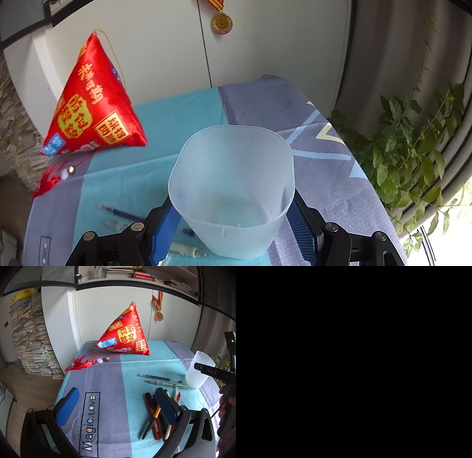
Out of the red utility knife @ (x=152, y=413) and the spot at pixel (x=167, y=380), closest to the camera is the red utility knife @ (x=152, y=413).
The spot at pixel (x=151, y=398) and the red tassel @ (x=82, y=363) differ in depth, and the closer of them is the spot at pixel (x=151, y=398).
Given the red pyramid-shaped cushion @ (x=126, y=335) and the spot at pixel (x=157, y=294), the farther one from the lens is the spot at pixel (x=157, y=294).
Of the two, the spot at pixel (x=95, y=359) and the spot at pixel (x=82, y=424), the farther is the spot at pixel (x=95, y=359).
The segment joining the red tassel @ (x=82, y=363) and the red pyramid-shaped cushion @ (x=126, y=335) has a length of 17.4 centimeters.
